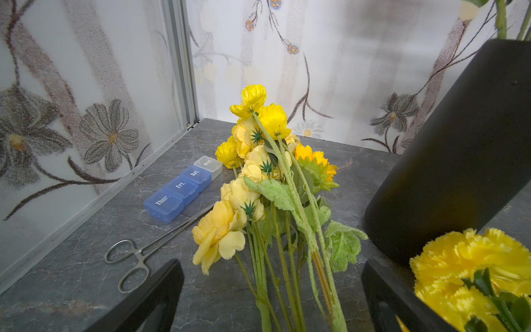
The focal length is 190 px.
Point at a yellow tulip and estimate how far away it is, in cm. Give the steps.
Position in the image: (271, 116)
Edge pixels: (266, 106), (284, 137)
Size in pixels = sqrt((284 - 266)^2 + (137 - 106)^2) = 36 px
True size ≈ 4.6 cm
Depth = focal length * true size / size in pixels = 190 * 4.6 / 36 = 24.3 cm
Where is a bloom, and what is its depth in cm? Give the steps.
Position in the image: (253, 93)
Edge pixels: (239, 116), (262, 85)
Size in pixels = sqrt((262 - 239)^2 + (116 - 85)^2) = 39 px
True size ≈ 4.7 cm
Depth = focal length * true size / size in pixels = 190 * 4.7 / 39 = 22.9 cm
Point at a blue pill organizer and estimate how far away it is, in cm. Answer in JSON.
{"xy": [164, 204], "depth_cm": 22.4}
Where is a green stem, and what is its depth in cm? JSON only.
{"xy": [266, 301], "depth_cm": 16.8}
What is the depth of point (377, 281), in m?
0.082
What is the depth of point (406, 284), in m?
0.200
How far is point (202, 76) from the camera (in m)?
0.444
